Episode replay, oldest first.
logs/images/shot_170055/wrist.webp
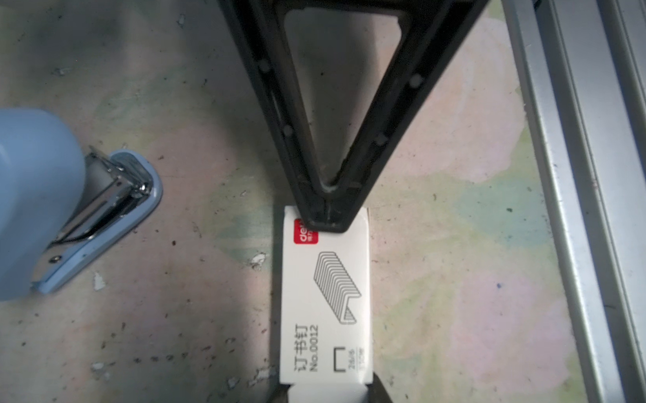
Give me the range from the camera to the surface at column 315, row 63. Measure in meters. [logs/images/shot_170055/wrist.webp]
0.126

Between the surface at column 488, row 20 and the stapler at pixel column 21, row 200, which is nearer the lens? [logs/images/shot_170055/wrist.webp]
stapler at pixel column 21, row 200

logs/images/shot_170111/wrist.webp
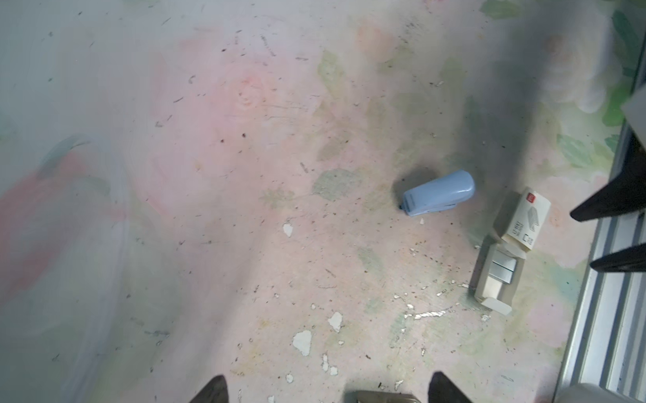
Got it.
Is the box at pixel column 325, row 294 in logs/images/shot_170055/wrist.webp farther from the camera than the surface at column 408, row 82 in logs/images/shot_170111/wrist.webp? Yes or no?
No.

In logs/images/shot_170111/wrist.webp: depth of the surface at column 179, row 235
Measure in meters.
0.249

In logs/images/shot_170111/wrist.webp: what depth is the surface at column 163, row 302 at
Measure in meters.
0.233

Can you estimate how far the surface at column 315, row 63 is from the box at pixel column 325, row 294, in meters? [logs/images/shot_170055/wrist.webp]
0.095

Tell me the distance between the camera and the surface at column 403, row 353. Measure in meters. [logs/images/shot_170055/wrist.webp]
0.094

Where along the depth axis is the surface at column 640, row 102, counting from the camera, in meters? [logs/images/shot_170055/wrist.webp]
0.121

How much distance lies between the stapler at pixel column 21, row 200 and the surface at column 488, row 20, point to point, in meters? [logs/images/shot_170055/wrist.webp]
0.186

